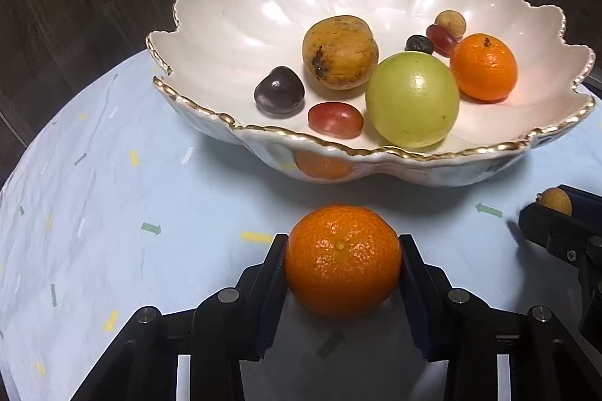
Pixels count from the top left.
Pulling the cloth at 111,215 to centre it in the picture: is the trailing edge its right or left side?

left

Numbering the items starting from the image's left edge, which gets number 1, the dark plum or the green fruit at 411,99?

the dark plum

If this photo were printed on thin paper and viewed through the back against a light, would the dark plum appear to the left or right of the green fruit at 411,99?

right

